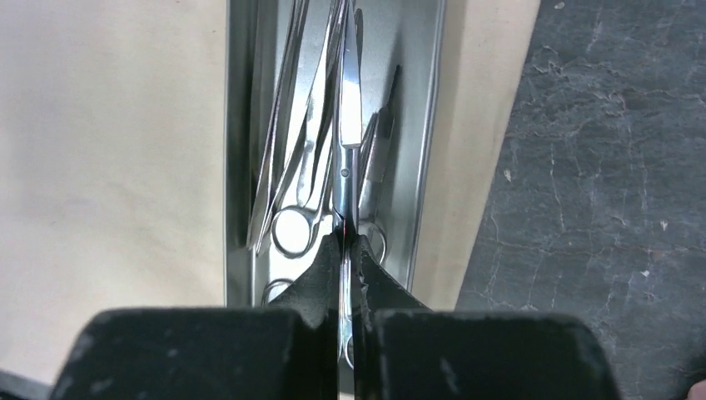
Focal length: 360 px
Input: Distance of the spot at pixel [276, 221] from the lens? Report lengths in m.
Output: Maybe 0.191 m.
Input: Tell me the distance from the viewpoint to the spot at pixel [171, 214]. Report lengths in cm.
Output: Approximately 20.1 cm.
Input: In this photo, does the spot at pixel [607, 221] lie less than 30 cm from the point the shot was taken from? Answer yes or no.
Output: Yes
